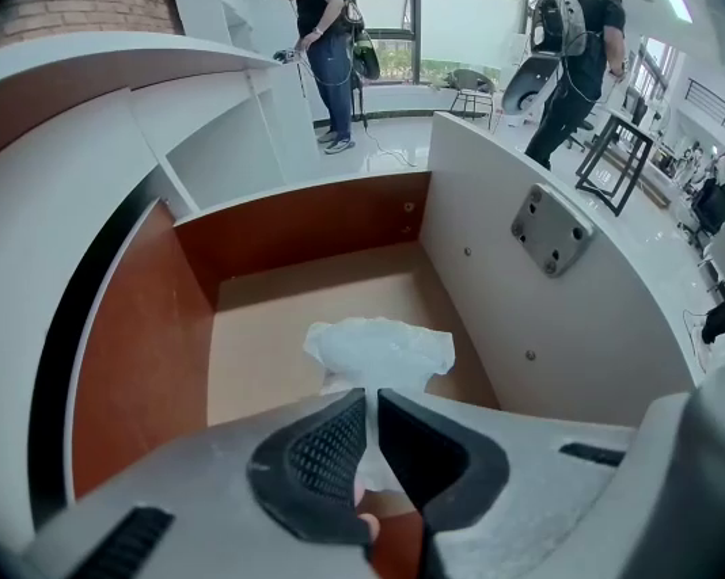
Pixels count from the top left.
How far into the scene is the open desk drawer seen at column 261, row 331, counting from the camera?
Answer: Roughly 0.210 m.
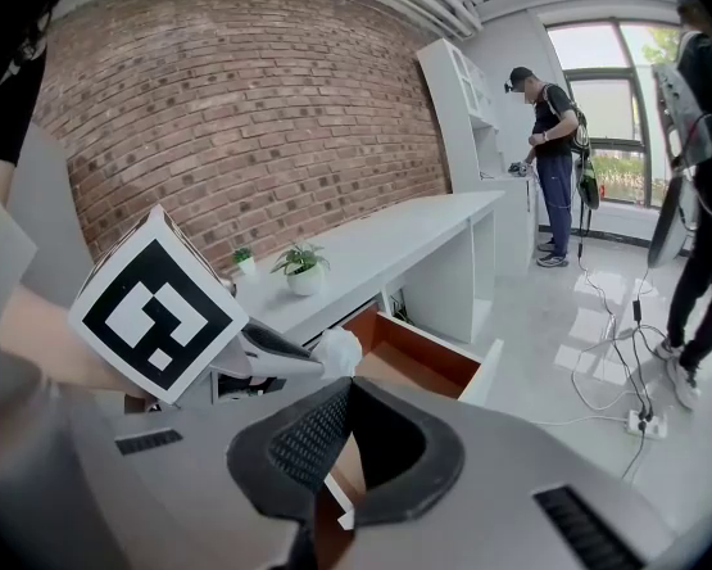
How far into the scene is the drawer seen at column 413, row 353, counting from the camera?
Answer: Roughly 0.432 m.
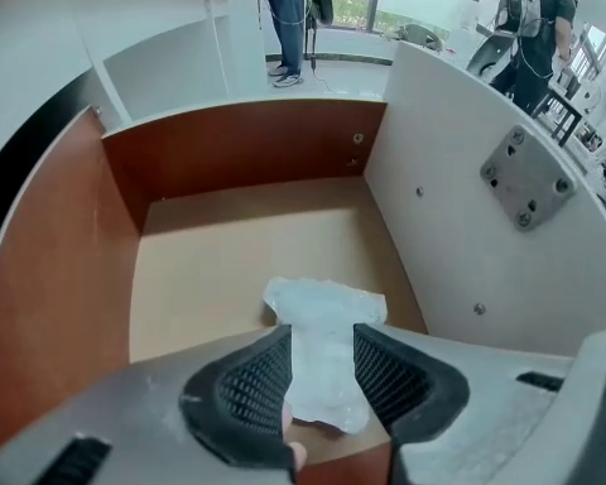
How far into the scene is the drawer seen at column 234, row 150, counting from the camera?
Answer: Roughly 0.175 m.
